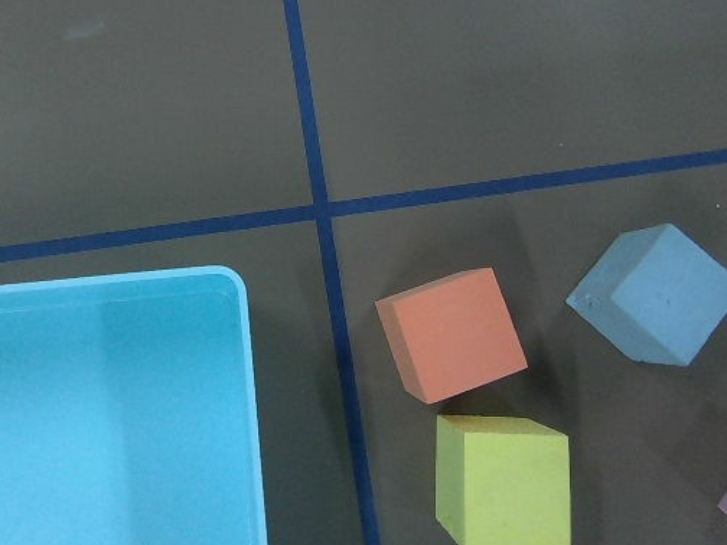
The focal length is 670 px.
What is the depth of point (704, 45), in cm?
47.4
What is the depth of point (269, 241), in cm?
43.9
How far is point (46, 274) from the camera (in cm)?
42.9
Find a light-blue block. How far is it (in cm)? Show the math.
Location: (657, 296)
Opposite edges: (616, 344), (699, 246)
Span in pixels = √((699 - 616)² + (344 - 246)²) = 128 px
Actual span ≈ 8.0 cm
Depth = focal length × actual span / span in pixels = 670 × 8.0 / 128 = 41.9 cm
